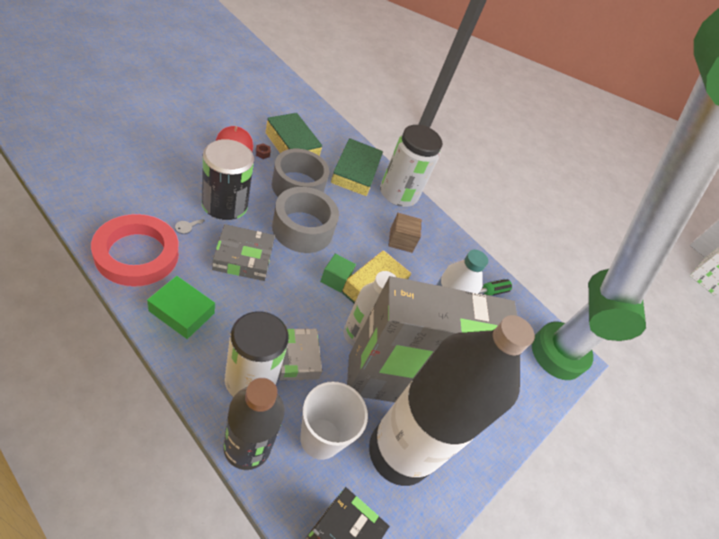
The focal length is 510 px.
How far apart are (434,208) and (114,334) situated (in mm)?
935

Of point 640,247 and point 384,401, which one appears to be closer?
point 640,247

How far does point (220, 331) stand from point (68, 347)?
0.834 metres

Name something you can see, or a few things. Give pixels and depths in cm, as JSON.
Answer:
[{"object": "bottle", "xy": [252, 424], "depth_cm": 51.4}, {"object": "screwdriver", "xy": [496, 287], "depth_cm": 85.9}]

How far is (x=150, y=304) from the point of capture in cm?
67.8

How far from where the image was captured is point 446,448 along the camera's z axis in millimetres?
533

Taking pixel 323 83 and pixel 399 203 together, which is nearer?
pixel 399 203

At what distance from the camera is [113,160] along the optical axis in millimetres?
842

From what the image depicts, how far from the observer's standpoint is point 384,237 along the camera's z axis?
894 millimetres

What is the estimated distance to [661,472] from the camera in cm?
154.5

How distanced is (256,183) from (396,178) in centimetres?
24.6

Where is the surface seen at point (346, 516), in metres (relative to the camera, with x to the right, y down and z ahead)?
(-0.014, 0.256, 0.532)

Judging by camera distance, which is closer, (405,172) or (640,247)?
(640,247)

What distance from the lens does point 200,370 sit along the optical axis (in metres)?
0.665

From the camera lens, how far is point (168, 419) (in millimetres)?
1273

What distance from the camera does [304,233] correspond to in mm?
789

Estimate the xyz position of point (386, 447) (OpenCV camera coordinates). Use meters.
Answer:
(0.031, 0.210, 0.604)

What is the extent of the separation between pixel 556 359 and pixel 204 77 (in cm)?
84.8
